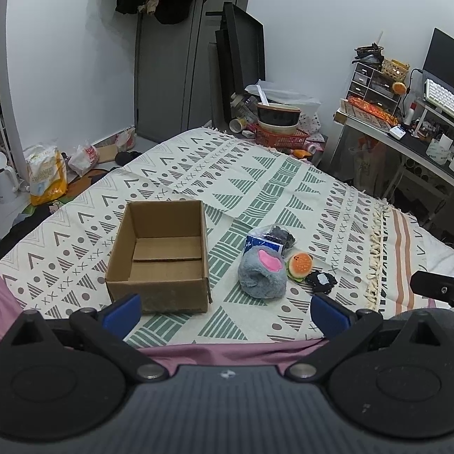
The cardboard box at (159, 261) lies at roughly 50.0 centimeters from the camera.
From the image, the width of the fluffy blue plush at (257, 281) is estimated at 8.4 centimeters.
The depth of the fluffy blue plush at (257, 281) is 44.4 centimeters.
